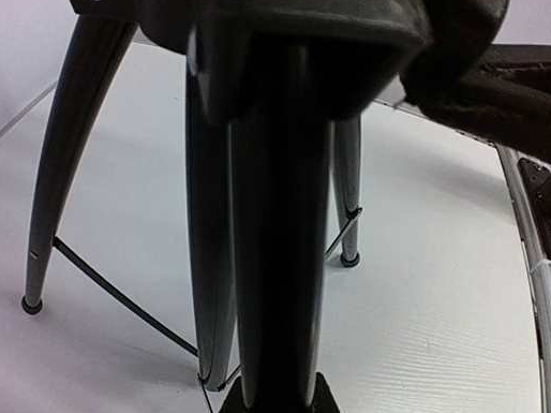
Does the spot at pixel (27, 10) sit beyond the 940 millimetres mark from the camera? no
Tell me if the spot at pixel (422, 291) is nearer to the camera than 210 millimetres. no
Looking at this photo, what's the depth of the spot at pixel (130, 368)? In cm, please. 25.2 centimetres
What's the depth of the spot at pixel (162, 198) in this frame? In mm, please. 365 millimetres
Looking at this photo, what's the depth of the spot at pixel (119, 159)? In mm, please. 392 millimetres
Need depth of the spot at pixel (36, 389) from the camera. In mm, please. 222 millimetres
